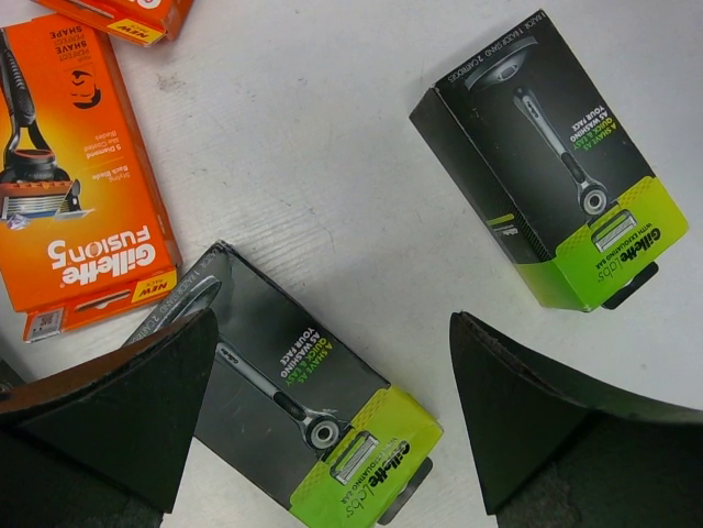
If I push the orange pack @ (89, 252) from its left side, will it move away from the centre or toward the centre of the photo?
toward the centre

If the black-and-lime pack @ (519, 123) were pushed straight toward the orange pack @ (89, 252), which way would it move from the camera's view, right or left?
left

